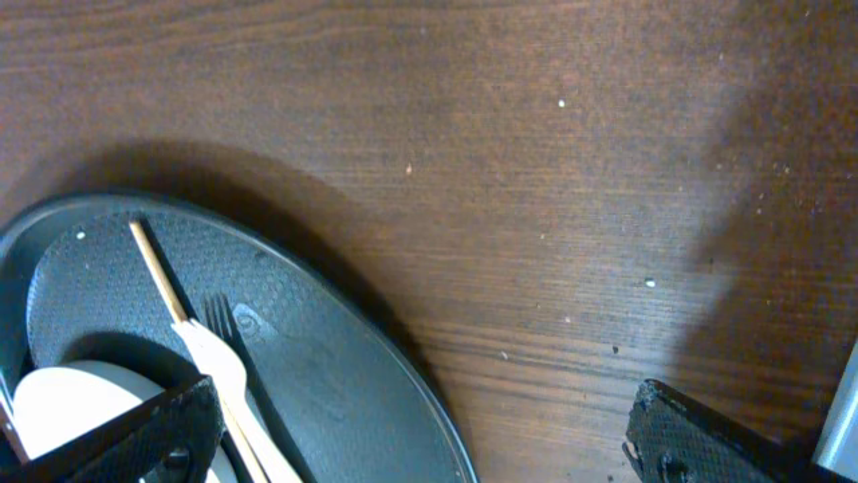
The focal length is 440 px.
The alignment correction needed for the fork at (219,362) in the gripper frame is 12 cm left and 10 cm down.
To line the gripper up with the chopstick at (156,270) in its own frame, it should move 15 cm left and 5 cm down.
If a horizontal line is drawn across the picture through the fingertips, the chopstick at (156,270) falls above it.
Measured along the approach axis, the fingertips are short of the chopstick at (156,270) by 14 cm.
